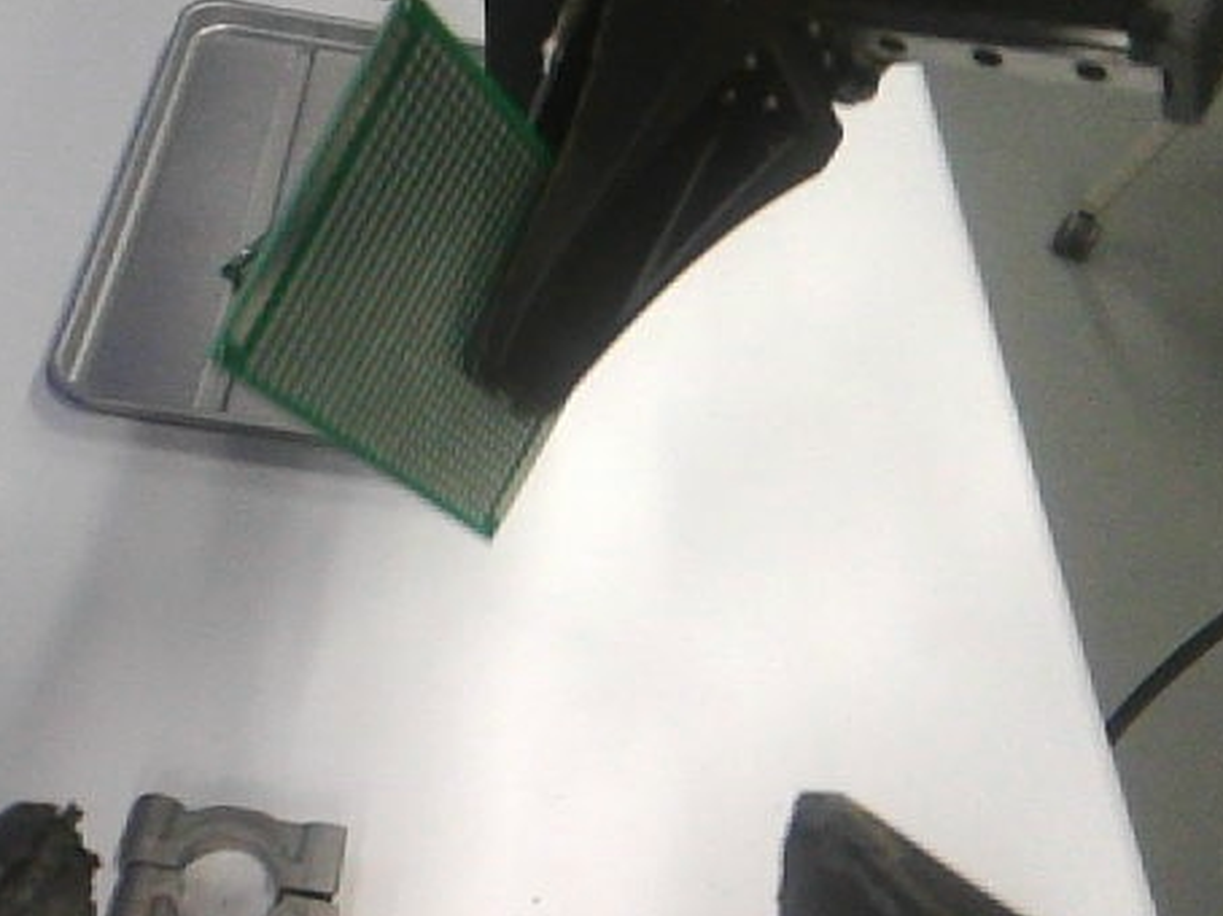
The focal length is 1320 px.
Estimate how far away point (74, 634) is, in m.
0.366
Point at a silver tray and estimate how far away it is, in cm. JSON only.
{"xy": [249, 82], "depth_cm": 52.9}
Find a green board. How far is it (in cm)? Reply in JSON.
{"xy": [362, 292], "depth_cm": 19.5}
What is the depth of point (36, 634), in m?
0.365
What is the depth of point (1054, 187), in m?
1.813
